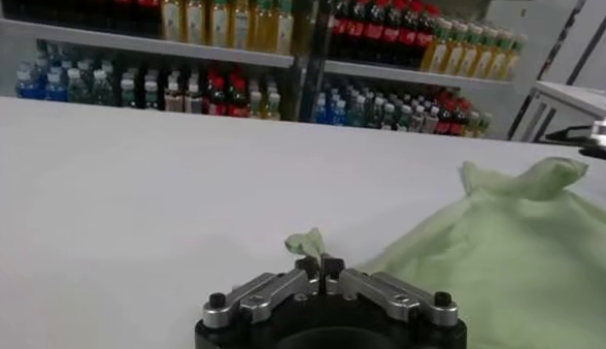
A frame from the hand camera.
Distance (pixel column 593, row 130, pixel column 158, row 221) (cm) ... 52.3
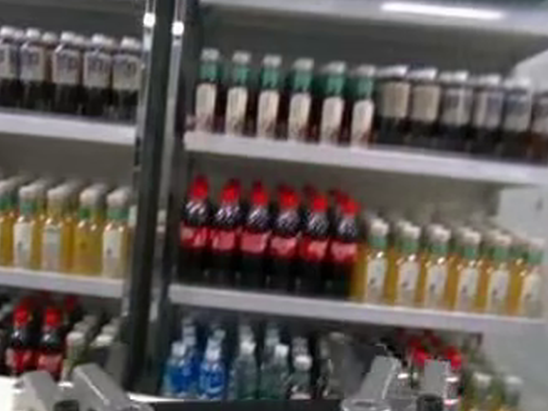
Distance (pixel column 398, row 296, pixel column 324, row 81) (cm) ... 54.0
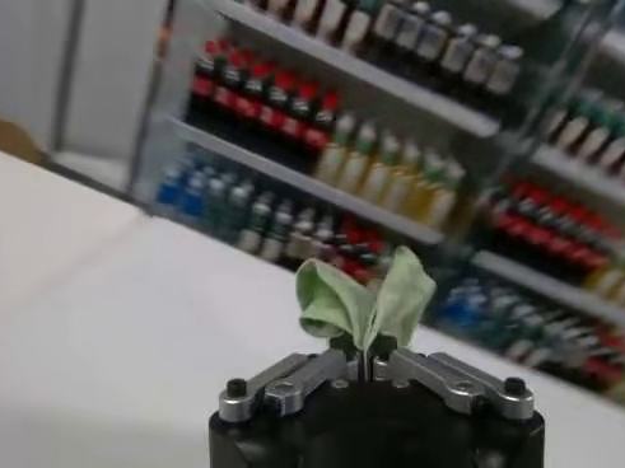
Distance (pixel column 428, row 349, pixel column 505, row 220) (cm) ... 87.9
